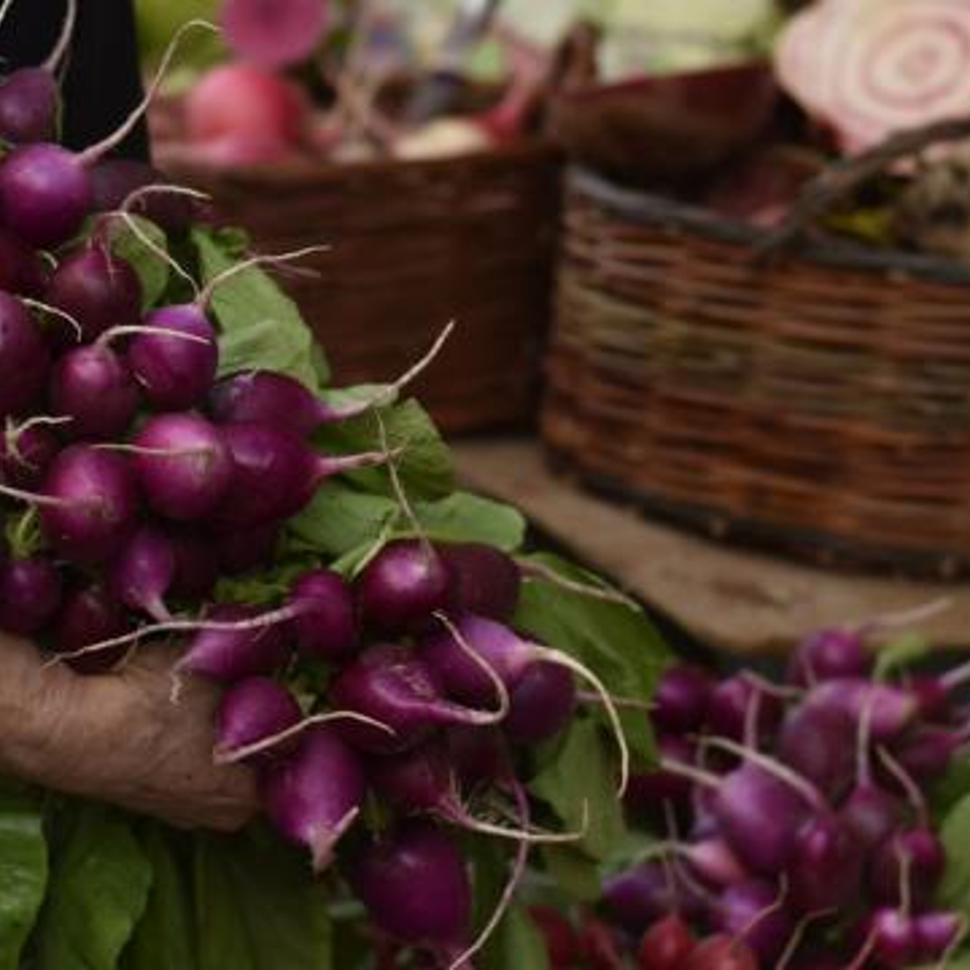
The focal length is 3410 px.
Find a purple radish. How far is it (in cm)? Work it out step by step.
Position in the image: (300, 397)
Endpoints: (206, 408), (443, 348)
Apparent span = √((443 − 206)² + (408 − 348)²) = 244 px
Actual span ≈ 10.6 cm
Depth = focal length × actual span ÷ apparent span = 3410 × 10.6 ÷ 244 = 148.1 cm
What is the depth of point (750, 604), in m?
2.165
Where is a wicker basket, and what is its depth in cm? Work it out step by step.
Position in the image: (416, 268)
Endpoints: (171, 165), (545, 332)
Apparent span = √((545 − 171)² + (332 − 165)²) = 410 px
Actual span ≈ 29.6 cm
Depth = focal length × actual span ÷ apparent span = 3410 × 29.6 ÷ 410 = 246.2 cm
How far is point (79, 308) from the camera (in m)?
1.447
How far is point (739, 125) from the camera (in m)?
2.344
